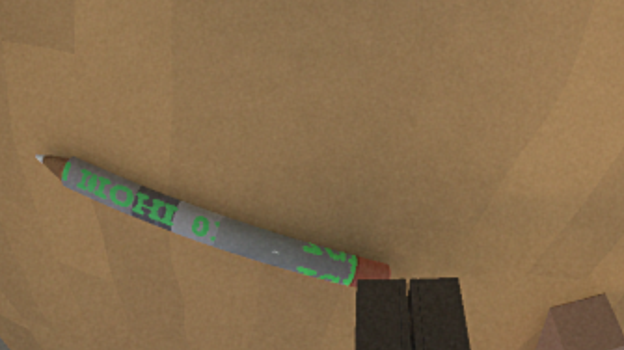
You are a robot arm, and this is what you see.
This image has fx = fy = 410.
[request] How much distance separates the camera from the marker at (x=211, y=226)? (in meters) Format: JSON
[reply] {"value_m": 0.138}
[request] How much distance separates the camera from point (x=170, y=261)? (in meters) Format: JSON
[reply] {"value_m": 0.170}
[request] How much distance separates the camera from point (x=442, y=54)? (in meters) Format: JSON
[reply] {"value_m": 0.101}
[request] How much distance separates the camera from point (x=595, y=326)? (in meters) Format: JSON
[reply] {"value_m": 0.154}
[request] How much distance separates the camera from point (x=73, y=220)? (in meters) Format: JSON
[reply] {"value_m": 0.164}
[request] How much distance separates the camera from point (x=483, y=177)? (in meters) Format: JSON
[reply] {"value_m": 0.126}
